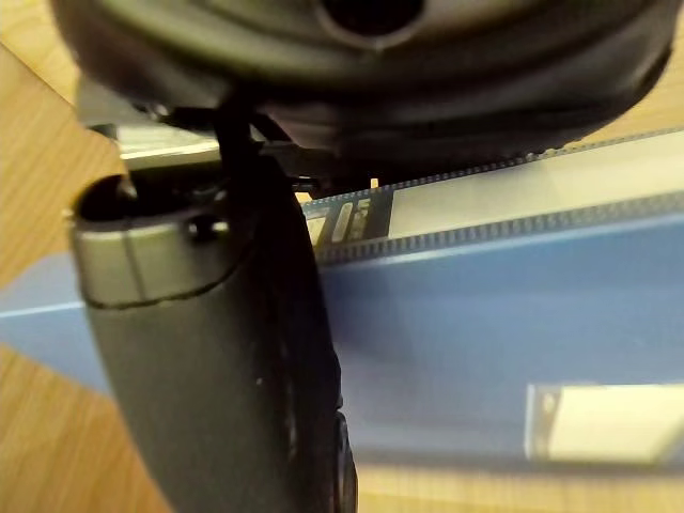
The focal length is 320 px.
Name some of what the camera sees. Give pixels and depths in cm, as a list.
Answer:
- blue folder [482,341]: 8.6 cm

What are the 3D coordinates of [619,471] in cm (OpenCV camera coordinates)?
(13.8, 10.6, 16.0)

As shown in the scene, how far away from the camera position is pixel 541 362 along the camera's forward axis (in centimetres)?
9.4

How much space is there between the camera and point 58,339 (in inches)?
4.61

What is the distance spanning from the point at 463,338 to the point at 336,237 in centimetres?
4.3

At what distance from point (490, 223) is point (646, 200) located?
29mm

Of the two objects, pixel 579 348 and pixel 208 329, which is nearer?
pixel 208 329

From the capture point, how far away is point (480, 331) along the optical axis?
0.275ft

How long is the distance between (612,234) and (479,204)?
0.082 feet

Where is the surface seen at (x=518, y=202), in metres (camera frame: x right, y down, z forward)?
(0.036, -0.013, 0.068)

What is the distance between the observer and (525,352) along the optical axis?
0.091 m

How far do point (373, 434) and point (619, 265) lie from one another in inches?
4.17

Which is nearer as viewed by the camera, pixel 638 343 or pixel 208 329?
pixel 208 329

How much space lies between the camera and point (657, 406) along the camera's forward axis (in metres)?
0.109

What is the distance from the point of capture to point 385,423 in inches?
4.91

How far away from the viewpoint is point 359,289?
75mm

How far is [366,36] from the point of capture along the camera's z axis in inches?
1.60

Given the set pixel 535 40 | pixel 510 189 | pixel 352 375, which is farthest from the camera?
pixel 352 375
